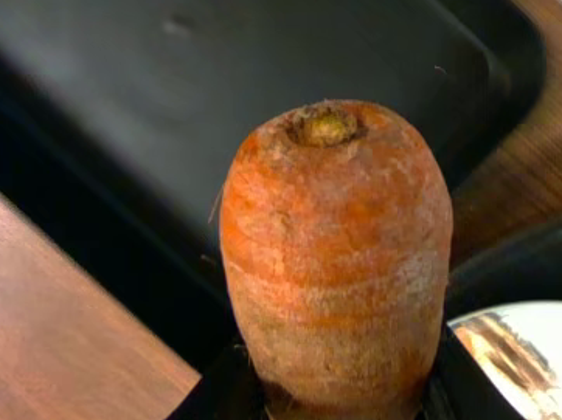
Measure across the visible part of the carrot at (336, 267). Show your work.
Physical size ≈ 3.1 cm
Endpoints: (225, 267), (446, 267)
Size in the image = 446 − 225 = 221 px
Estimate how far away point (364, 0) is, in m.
0.220
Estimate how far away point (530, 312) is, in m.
0.220
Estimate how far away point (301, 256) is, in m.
0.064
